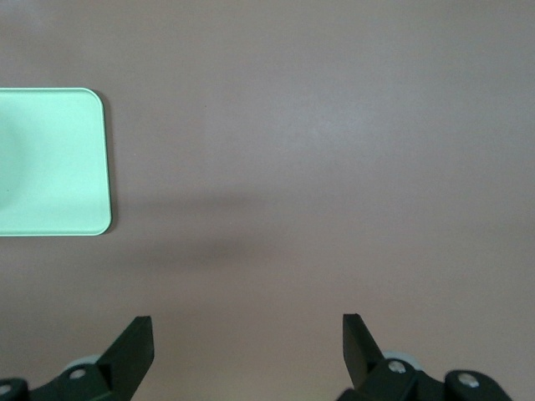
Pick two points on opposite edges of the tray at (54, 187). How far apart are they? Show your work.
Real size ≈ 26.6 cm
Edge pixels: (54, 89), (55, 235)
Apparent size = √((55 - 54)² + (235 - 89)²) = 146 px
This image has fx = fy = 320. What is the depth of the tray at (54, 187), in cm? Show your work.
Depth = focal length · real size / apparent size = 320 · 26.6 / 146 = 58.3 cm
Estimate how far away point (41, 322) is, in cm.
63.4
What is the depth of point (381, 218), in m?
0.601
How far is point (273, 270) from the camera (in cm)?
61.7
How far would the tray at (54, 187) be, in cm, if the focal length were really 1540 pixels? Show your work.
Depth = focal length · real size / apparent size = 1540 · 26.6 / 146 = 280.6 cm
